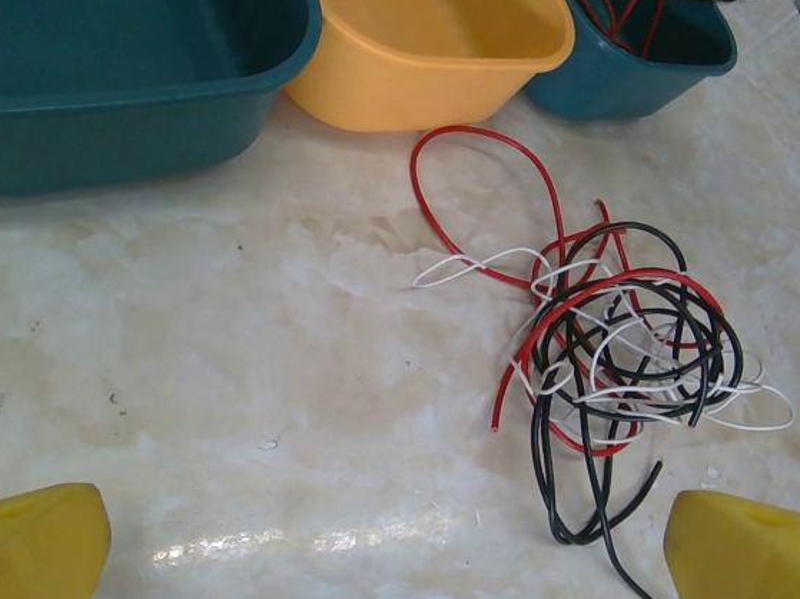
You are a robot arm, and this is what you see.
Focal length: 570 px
The teal tray at pixel (98, 73) lands on which side, right or left, if the image is flipped top-to-bottom?
Answer:
left
Of the two upright gridlines in a rule-of-thirds overlay, which one, left or right, is closer to the teal tray at pixel (98, 73)?
Answer:
left
